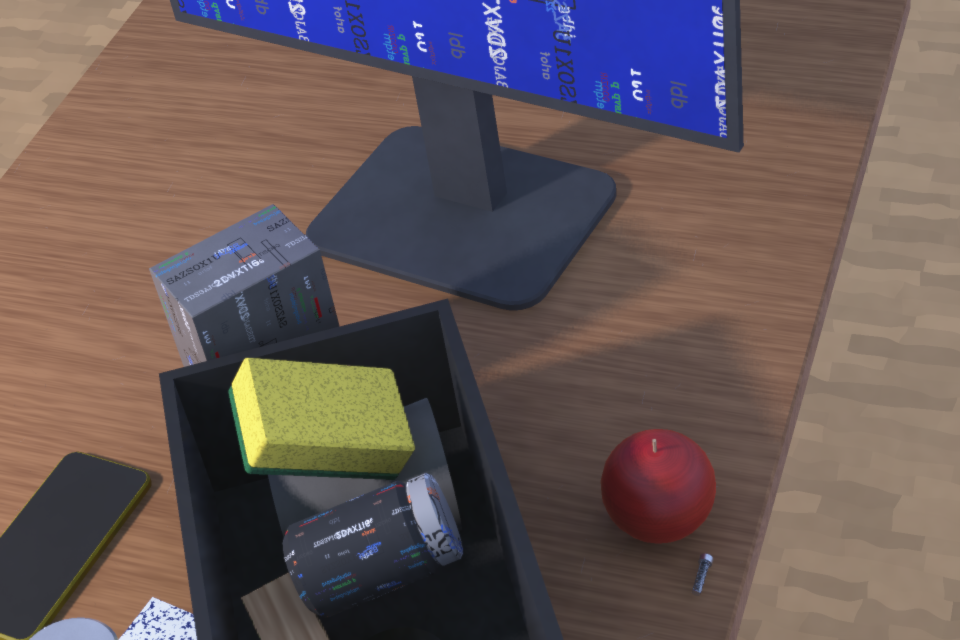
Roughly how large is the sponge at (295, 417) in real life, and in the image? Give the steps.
Real span ≈ 11.0 cm
Opposite edges: (233, 415), (407, 422)
Span in the image = sqrt((407 - 233)^2 + (422 - 415)^2) = 174 px
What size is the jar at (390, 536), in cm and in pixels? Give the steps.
Real span ≈ 10.4 cm
Opposite edges: (291, 578), (451, 512)
Span in the image = sqrt((451 - 291)^2 + (578 - 512)^2) = 173 px
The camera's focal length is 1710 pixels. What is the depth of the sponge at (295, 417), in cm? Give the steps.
Distance from the camera = focal length * real span / span in the image = 1710 * 11.0 / 174 = 108.1 cm
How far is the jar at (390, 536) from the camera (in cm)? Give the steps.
Distance from the camera = focal length * real span / span in the image = 1710 * 10.4 / 173 = 102.8 cm
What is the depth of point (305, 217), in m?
1.43
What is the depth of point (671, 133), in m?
1.22
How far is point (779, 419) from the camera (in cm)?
120.0
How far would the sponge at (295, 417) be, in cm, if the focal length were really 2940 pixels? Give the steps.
Distance from the camera = focal length * real span / span in the image = 2940 * 11.0 / 174 = 185.9 cm
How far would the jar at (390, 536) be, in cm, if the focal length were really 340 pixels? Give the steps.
Distance from the camera = focal length * real span / span in the image = 340 * 10.4 / 173 = 20.4 cm
